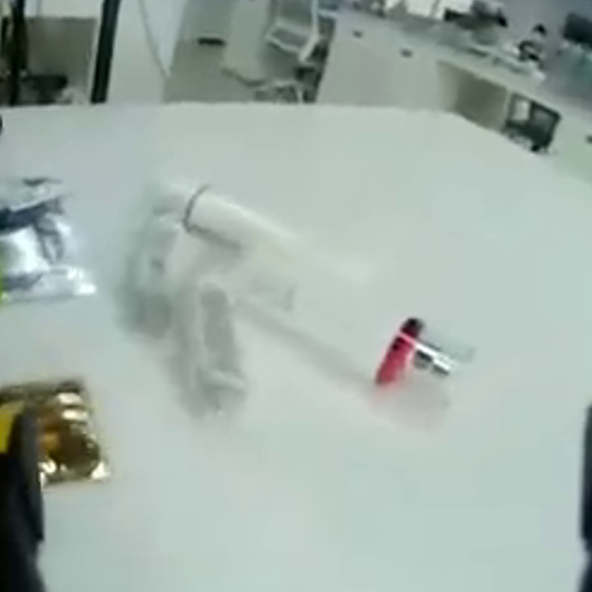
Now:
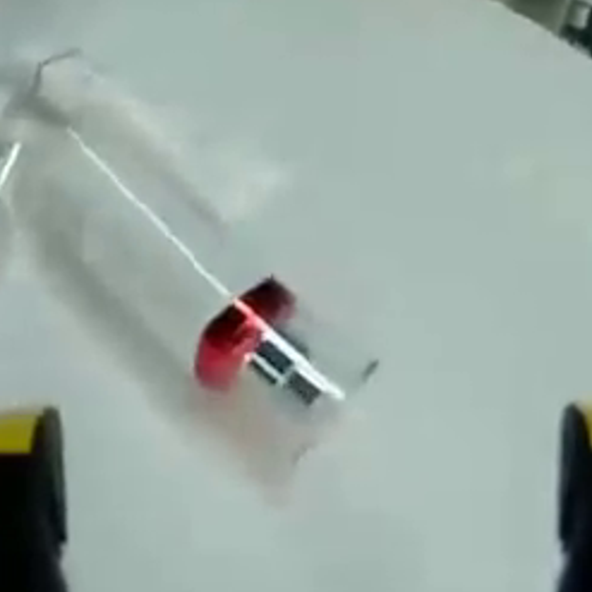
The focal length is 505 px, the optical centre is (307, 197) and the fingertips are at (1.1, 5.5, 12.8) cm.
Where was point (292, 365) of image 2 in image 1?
[433, 359]
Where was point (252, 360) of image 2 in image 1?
[412, 361]
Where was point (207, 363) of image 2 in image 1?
[386, 370]
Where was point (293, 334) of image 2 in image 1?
[429, 342]
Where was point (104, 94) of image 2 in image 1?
[245, 216]
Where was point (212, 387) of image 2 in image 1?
[388, 383]
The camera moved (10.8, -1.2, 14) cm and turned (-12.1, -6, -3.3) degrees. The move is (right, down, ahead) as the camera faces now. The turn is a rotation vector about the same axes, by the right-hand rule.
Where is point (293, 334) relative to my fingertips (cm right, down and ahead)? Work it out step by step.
Match in image 1: (429, 342)
Lens distortion: small
With the camera's turn undone = (429, 342) rotated by (12.1, 6, 3.3) degrees = (475, 242)
Shift in x = 475 - 293 = 182 px
Pixels from centre = 475 - 307 = 168 px
Depth = (focal length * move right - pixels from centre * move ahead) / shift = (505 * 10.8 - 168 * 14) / 182 = (5454 - 2352) / 182 = 3102 / 182 = 17.0 cm
Right of the camera ~ -0.5 cm
Down from the camera ~ 4.8 cm
From the fingertips = (right, down, depth) - fingertips = (-0.5, 4.8, 17.0) - (1.1, 5.5, 12.8) = (-1.6, -0.7, 4.2) cm
Would the fingertips close on that exact spot? no
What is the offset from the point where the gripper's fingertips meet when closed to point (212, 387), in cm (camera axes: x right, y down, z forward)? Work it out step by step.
Match in image 1: (388, 383)
Lens distortion: noticeable, but triangulation still works here
With the camera's turn undone = (388, 383) rotated by (12.1, 6, 3.3) degrees = (430, 277)
Shift in x = 430 - 212 = 218 px
Pixels from centre = 430 - 307 = 123 px
Depth = (focal length * move right - pixels from centre * move ahead) / shift = (505 * 10.8 - 123 * 14) / 218 = (5454 - 1722) / 218 = 3732 / 218 = 17.1 cm
Right of the camera ~ -3.4 cm
Down from the camera ~ 6.9 cm
From the fingertips = (right, down, depth) - fingertips = (-3.4, 6.9, 17.1) - (1.1, 5.5, 12.8) = (-4.5, 1.4, 4.3) cm
Would the fingertips close on that exact spot? no
